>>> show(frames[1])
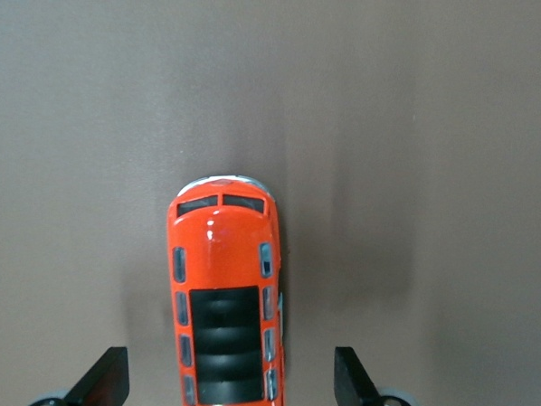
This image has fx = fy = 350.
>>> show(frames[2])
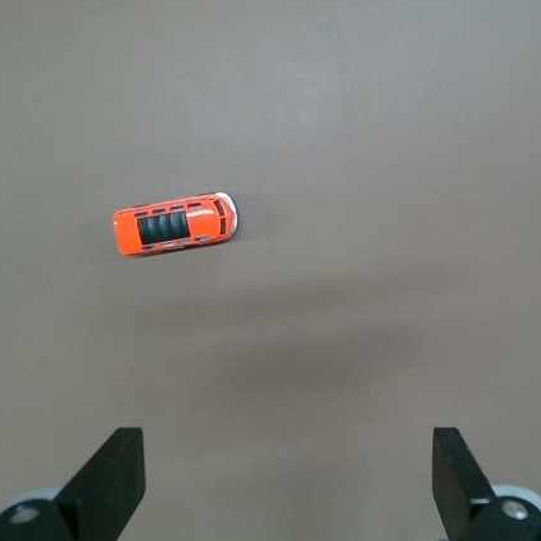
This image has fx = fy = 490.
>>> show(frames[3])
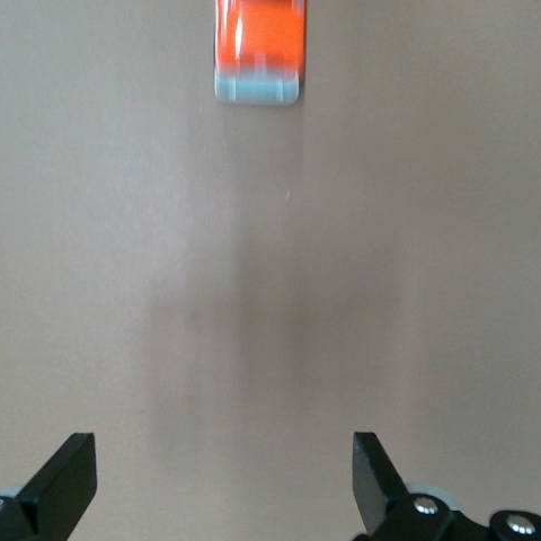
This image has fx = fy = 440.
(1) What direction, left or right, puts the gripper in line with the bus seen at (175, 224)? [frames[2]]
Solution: left
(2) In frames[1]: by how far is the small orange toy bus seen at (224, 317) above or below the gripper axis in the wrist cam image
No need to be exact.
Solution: up 25 mm
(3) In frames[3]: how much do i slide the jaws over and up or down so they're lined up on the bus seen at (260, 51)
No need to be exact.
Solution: right 15 mm, up 181 mm
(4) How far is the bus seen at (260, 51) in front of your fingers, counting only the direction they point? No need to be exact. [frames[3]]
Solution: ~97 mm
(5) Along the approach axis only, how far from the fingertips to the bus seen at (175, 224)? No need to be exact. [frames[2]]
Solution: ~341 mm
